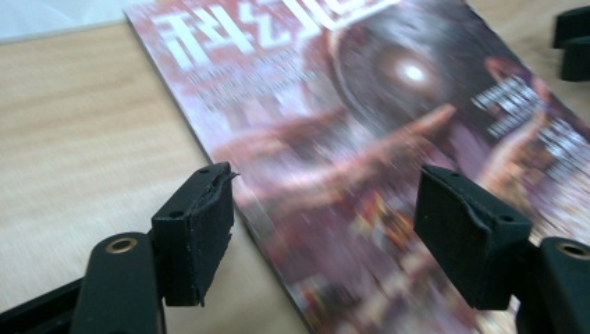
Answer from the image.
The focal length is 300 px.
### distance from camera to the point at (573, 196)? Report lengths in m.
The point at (573, 196) sits about 0.144 meters away.

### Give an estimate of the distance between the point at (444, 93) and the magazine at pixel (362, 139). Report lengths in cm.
~6.1 centimeters

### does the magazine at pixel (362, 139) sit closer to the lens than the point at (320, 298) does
No

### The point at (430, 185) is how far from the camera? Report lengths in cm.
Around 8.6 centimeters.

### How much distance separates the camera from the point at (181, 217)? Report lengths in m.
0.064 meters.

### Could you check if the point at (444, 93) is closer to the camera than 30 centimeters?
Yes

